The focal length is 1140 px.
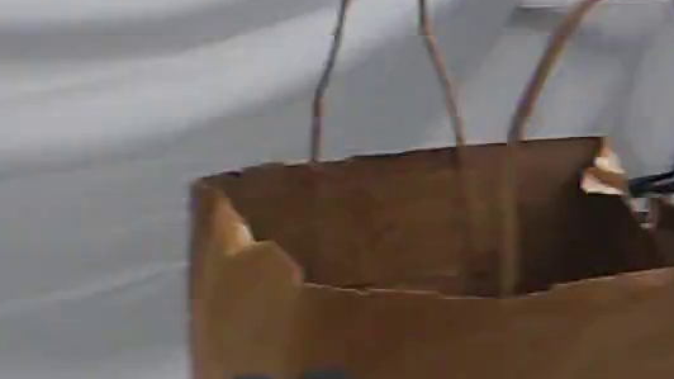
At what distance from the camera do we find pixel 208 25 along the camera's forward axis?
1299mm

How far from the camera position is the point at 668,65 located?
74.04 inches

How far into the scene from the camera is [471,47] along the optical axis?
1582 millimetres

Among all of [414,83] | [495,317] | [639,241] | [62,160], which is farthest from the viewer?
[414,83]

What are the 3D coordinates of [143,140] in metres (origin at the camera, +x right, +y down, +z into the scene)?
(-0.221, -0.057, 1.292)

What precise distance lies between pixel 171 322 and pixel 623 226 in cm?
101.8

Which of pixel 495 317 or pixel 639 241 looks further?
pixel 639 241

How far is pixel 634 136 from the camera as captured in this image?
192.7cm

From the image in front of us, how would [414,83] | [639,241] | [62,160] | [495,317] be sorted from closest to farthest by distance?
[495,317] < [639,241] < [62,160] < [414,83]

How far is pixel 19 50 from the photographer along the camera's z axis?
3.919 ft

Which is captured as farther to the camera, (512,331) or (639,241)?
(639,241)

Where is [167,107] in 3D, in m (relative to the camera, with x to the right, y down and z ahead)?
(-0.194, -0.094, 1.296)

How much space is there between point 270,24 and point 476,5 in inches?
13.37

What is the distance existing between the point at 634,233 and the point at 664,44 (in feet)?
4.80

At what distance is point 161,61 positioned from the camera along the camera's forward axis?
128.6 cm

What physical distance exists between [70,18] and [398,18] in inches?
16.99

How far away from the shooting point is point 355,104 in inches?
57.66

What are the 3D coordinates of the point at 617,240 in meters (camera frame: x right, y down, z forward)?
(0.117, 0.021, 0.486)

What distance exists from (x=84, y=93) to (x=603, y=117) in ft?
2.88

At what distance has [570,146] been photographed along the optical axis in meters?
0.52

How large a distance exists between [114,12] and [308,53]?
256mm

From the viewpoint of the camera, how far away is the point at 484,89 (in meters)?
1.63
